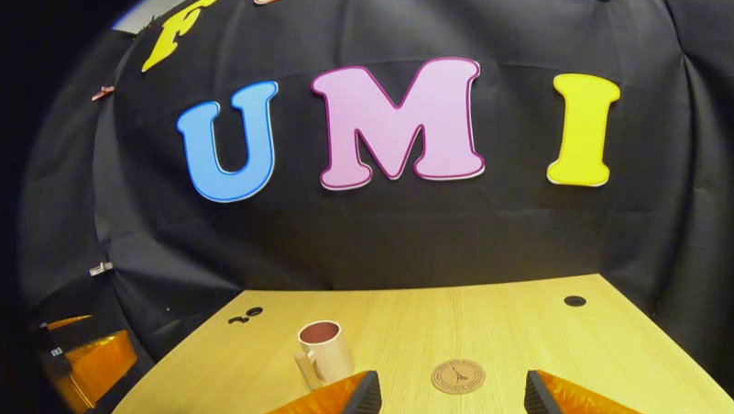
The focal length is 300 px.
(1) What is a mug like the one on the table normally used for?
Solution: Drinking hot beverages
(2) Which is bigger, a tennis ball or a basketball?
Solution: A basketball is bigger than a tennis ball.
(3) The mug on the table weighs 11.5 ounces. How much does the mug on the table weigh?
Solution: The mug weighs 11.5 ounces.
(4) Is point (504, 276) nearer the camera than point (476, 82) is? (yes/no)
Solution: no
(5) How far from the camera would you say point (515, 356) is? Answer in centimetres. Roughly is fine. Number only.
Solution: 40
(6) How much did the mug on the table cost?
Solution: I can't tell the mug's price from the photo.
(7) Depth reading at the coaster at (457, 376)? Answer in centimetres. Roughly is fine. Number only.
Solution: 39
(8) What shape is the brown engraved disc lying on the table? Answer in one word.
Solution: Round
